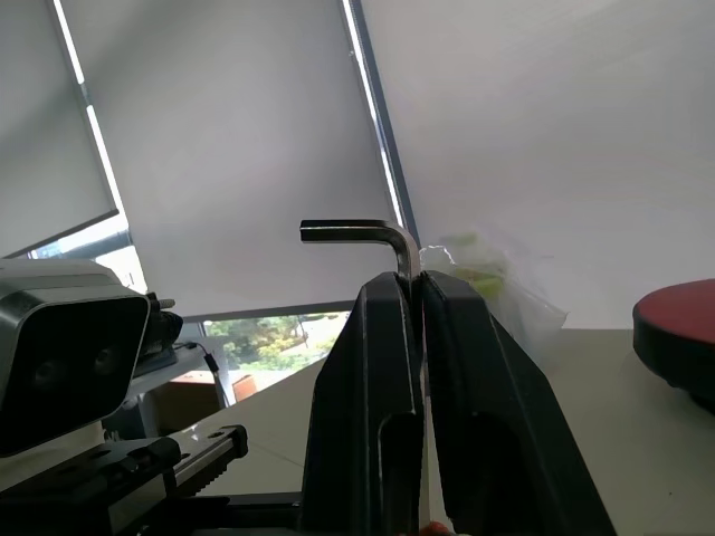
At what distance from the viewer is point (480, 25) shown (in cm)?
69.3

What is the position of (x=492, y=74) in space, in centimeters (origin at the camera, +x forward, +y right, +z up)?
(70.3, 22.4, 31.0)

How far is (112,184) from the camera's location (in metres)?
1.472

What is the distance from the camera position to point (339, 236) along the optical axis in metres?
0.101

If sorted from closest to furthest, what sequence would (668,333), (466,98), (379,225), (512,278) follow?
(379,225) → (668,333) → (512,278) → (466,98)

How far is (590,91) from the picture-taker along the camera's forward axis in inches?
24.29

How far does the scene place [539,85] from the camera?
26.00 inches

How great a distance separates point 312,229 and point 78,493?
8.6 cm

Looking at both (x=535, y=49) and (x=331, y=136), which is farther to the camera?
(x=331, y=136)

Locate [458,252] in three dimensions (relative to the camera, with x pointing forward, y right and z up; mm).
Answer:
(596, 143, 19)

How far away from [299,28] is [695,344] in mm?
886

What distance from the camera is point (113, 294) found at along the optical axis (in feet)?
0.393

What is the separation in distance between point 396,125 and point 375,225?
30.95 inches

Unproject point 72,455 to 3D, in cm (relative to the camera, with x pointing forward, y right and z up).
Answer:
(12.9, -8.3, -5.6)

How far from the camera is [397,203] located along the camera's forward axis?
0.880m

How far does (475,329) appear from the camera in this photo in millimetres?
70

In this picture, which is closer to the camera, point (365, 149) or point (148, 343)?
point (148, 343)

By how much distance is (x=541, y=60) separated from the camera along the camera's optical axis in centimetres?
64.9

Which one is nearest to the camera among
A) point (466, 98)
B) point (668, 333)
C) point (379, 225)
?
point (379, 225)

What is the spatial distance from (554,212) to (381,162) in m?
0.347

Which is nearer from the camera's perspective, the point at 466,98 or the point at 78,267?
the point at 78,267

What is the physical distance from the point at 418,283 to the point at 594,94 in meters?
0.661
